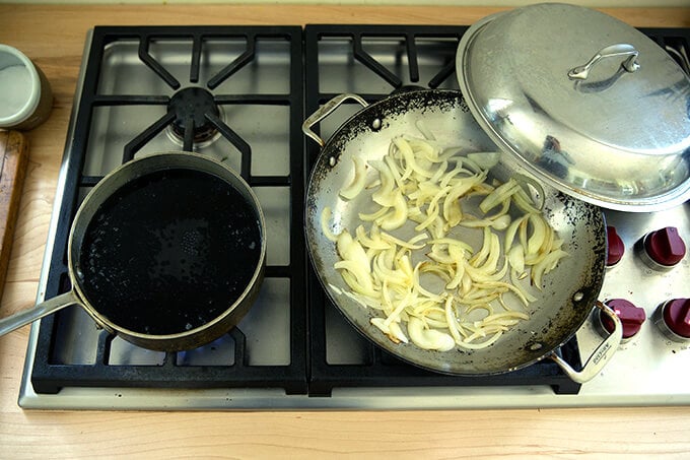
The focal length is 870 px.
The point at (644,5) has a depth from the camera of 119.2 cm.
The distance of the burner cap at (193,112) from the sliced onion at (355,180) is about 20.8 cm.
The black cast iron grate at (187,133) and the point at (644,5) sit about 65.0 cm from each other.
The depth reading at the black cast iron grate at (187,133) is 101.4 cm.
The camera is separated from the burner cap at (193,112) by 103.2 cm.
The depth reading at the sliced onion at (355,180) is 103.3 cm.
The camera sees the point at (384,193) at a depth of 103.1 cm.
